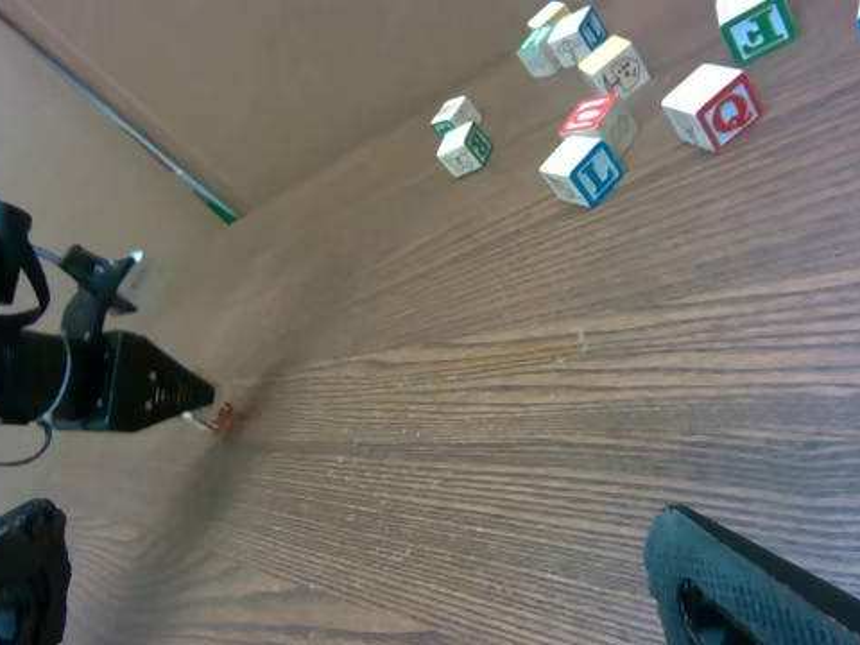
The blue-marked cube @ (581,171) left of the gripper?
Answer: No.
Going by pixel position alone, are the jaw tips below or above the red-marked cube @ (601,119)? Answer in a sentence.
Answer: The jaw tips appear below the red-marked cube @ (601,119) in the frame.
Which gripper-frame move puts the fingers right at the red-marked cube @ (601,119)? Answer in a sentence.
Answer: Reaching the red-marked cube @ (601,119) means the fingers travel 13.6 cm to the right, 3.7 cm up and 29.7 cm forward.
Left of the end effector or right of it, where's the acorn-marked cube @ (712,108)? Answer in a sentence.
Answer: To reach the acorn-marked cube @ (712,108), the hand has to go right.
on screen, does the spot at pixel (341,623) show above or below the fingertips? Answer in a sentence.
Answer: In the image, the spot at pixel (341,623) is below the fingertips.
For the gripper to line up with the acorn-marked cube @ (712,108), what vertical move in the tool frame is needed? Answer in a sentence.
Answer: On the wrist cam picture, the acorn-marked cube @ (712,108) is away from where the fingers aim, vertically, by 4.8 cm up.
